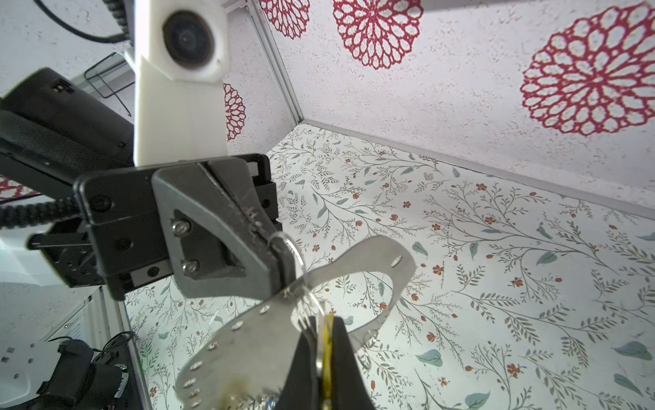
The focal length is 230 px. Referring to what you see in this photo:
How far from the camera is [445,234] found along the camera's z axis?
42.5 centimetres

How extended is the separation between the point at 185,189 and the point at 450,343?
38.4cm

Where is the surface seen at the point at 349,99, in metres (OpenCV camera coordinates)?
(0.071, -0.271, 0.666)

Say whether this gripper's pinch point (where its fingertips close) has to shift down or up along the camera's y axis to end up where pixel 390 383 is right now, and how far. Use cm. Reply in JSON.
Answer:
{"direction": "down", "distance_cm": 19.1}

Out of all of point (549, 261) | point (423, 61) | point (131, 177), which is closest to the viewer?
point (131, 177)

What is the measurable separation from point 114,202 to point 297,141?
2.266ft

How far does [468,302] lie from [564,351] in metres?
0.107

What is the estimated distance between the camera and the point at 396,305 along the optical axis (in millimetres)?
378

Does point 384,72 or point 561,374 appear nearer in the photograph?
point 561,374

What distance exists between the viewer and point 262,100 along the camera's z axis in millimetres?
781

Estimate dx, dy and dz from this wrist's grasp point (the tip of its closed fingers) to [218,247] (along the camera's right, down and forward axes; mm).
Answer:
(-58, -26, 32)

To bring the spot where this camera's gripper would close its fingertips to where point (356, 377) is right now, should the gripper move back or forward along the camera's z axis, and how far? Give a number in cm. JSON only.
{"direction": "back", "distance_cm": 3.0}

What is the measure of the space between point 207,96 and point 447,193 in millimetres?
474

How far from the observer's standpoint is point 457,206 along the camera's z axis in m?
0.451

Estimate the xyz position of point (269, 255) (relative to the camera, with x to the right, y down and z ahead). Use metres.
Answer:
(-0.020, 0.019, 0.083)

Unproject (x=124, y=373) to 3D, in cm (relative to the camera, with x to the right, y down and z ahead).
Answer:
(-38.4, 31.1, 43.7)

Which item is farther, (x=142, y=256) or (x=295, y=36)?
(x=295, y=36)

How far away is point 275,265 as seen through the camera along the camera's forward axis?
82mm

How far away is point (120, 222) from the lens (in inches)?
4.29

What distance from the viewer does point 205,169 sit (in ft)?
0.385

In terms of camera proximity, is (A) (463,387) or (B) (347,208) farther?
(B) (347,208)

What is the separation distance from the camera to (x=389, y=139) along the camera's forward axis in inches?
26.20

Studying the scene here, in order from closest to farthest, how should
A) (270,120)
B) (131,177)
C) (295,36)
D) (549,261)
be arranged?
(131,177), (549,261), (295,36), (270,120)

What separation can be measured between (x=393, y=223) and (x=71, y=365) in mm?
585

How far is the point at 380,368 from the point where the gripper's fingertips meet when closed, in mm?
310

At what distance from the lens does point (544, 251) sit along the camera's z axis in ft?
1.178

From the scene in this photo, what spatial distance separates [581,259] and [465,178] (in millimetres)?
210
